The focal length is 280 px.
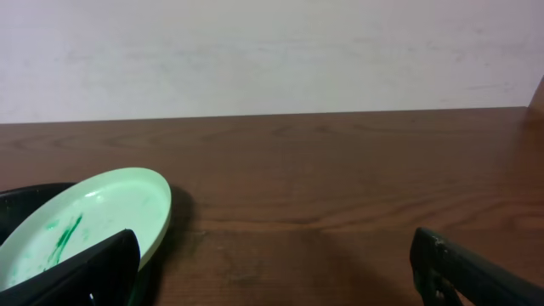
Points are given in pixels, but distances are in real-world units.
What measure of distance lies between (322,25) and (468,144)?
34.5cm

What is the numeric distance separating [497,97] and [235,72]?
57.3 centimetres

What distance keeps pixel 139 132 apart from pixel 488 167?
2.136 ft

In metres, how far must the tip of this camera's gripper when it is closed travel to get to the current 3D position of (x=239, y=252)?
0.227

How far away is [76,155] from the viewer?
520 mm

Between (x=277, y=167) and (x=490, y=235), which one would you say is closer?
(x=490, y=235)

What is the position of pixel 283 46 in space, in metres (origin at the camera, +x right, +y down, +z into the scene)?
(0.028, -0.214, 0.557)

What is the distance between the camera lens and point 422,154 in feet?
1.522

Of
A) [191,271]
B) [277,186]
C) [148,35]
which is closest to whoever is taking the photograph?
[191,271]

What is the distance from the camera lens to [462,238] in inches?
12.04

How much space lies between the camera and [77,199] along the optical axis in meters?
0.348

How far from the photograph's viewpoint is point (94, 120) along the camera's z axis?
65.5 cm

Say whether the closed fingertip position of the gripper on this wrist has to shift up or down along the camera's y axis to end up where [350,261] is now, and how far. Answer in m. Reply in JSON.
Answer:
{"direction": "down", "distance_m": 0.080}

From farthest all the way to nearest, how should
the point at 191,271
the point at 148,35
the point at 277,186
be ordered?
the point at 148,35
the point at 277,186
the point at 191,271

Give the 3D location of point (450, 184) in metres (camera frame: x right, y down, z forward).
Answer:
(0.259, 0.046, 0.392)

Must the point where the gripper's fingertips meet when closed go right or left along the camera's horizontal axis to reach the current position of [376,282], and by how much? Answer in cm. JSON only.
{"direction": "right", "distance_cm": 10.3}

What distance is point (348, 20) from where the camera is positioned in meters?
0.530

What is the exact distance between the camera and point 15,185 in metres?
0.444

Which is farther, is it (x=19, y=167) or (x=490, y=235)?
(x=19, y=167)

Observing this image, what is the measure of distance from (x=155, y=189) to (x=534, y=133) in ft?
2.164

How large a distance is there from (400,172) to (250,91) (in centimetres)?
34.8

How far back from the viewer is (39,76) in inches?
23.68

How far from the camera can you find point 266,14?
52.9cm

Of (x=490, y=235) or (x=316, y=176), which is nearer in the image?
(x=490, y=235)

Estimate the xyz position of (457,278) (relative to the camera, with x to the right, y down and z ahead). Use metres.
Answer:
(0.049, 0.033, 0.071)

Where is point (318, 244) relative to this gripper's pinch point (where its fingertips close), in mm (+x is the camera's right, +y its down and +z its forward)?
(55, 69, 215)

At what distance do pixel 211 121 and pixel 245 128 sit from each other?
0.093 m
